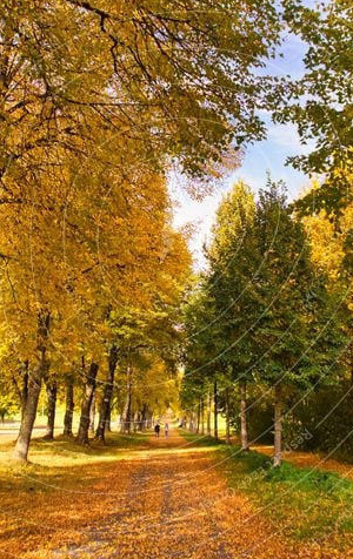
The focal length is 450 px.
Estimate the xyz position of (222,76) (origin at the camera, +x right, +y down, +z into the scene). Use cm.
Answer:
(84, -367, 802)

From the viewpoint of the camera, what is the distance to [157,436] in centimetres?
5383

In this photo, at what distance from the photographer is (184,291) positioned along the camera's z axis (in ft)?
76.6

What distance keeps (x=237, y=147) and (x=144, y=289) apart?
9343 mm

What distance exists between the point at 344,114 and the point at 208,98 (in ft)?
7.86

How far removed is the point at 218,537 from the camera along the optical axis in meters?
10.3

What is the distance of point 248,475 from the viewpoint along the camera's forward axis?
19.0 m

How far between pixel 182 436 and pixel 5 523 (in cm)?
5334

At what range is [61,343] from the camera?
56.3ft

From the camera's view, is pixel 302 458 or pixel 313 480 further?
pixel 302 458

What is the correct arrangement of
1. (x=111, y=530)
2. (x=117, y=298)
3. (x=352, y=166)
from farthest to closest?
1. (x=117, y=298)
2. (x=111, y=530)
3. (x=352, y=166)

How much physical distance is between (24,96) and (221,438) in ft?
118

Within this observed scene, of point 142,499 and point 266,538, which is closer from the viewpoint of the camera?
point 266,538

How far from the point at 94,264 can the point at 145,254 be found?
2410 mm

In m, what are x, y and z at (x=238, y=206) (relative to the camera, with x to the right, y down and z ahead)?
(2.13, -2.57, 15.59)

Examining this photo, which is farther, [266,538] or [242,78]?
[266,538]

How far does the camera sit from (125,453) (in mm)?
27789

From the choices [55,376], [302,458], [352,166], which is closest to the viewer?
[352,166]

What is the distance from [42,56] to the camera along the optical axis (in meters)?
6.94

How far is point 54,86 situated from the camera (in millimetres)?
8539

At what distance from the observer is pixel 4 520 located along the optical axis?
33.8ft

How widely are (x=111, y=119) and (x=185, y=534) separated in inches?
367

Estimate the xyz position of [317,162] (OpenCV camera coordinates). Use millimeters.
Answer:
(2496, -2089, 7976)
